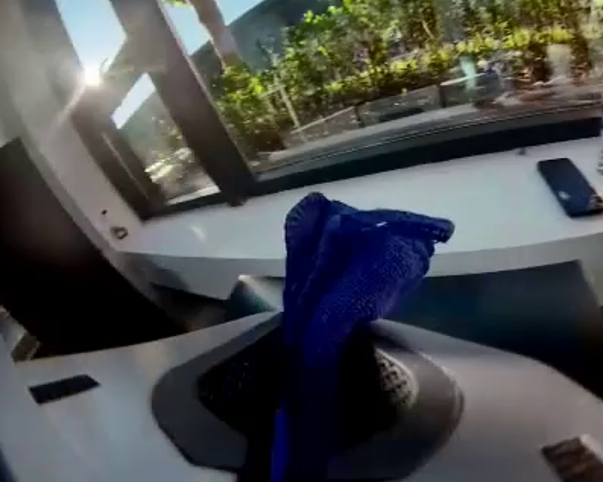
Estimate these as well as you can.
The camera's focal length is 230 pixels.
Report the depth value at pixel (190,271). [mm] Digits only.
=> 835
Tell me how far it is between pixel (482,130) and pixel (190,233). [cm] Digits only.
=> 98.7
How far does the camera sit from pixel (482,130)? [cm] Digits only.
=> 41.5
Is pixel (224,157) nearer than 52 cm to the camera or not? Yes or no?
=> no
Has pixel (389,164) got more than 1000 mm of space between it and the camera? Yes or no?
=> no
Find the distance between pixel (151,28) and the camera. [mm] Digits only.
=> 451
